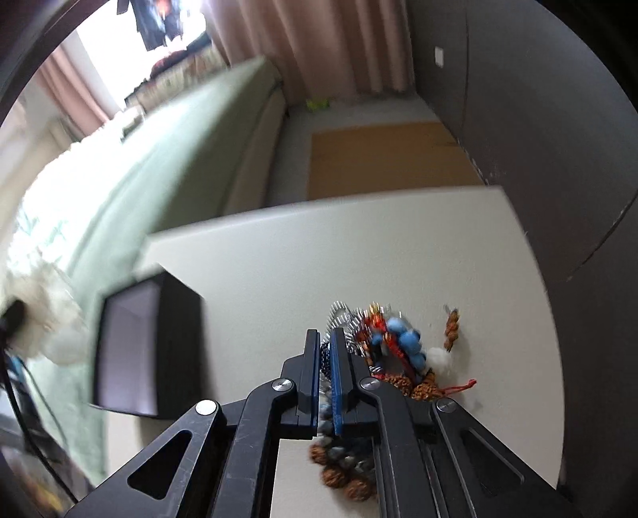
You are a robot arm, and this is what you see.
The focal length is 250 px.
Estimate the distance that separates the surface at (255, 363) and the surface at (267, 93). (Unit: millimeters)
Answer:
~1175 millimeters
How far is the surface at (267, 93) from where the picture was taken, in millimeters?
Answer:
Depth: 894 millimeters.
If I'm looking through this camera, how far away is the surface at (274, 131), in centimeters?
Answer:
It's about 95.5 centimeters away.
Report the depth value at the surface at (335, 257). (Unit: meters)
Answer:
About 0.198 meters.
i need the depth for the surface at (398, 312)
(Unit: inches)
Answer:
Somewhere near 6.5 inches.
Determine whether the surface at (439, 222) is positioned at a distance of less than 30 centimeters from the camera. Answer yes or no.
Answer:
Yes
